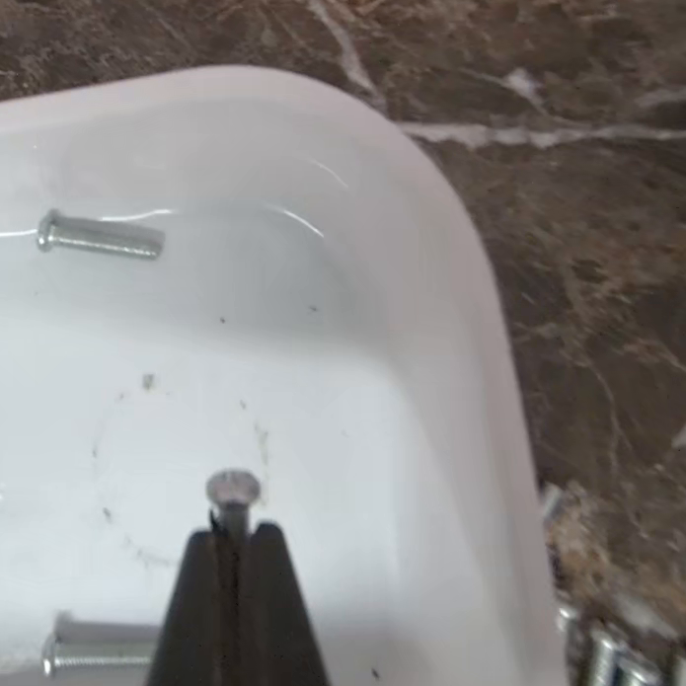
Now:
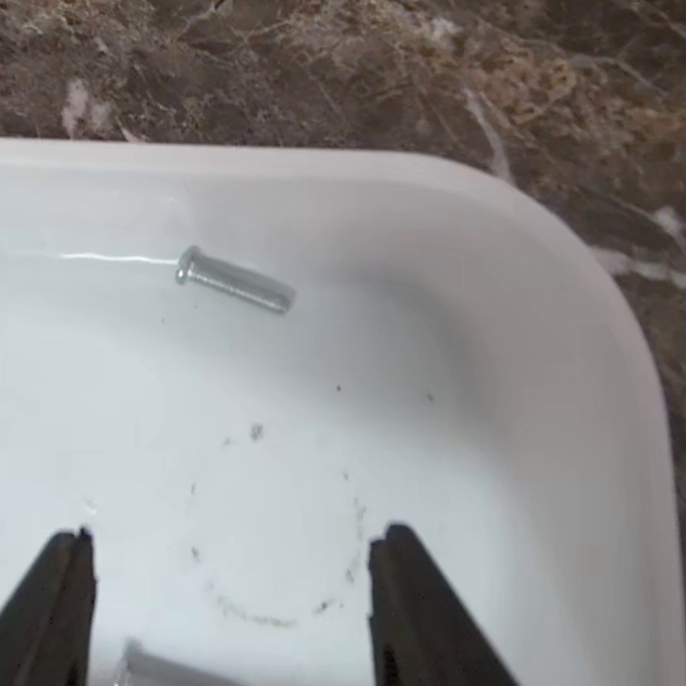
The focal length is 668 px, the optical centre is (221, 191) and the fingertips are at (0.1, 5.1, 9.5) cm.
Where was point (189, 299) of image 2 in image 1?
[60, 264]
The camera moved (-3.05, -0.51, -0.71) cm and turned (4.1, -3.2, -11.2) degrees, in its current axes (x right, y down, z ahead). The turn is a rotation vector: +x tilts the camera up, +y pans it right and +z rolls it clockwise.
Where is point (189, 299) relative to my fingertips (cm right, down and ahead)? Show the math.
Same point in image 1: (60, 264)
Lens distortion: small
With the camera's turn undone = (60, 264) rotated by (-4.1, 3.2, 11.2) degrees = (82, 282)
Disparity in x = 82 - 189 = -107 px
Pixels from centre = 82 - 221 = -139 px
Depth = (focal length * move right - pixels from centre * move ahead) / disparity = (668 * (-3.05) - (-139) * (-0.71)) / (-107) = (-2037.4 - 98.69) / (-107) = -2136.09 / (-107) = 20.0 cm
Right of the camera ≈ -0.9 cm
Down from the camera ≈ 3.0 cm
Offset = (right, down, depth) - fingertips = (-0.9, 3.0, 20.0) - (0.1, 5.1, 9.5) = (-1.0, -2.1, 10.5) cm
Between the fingers? no
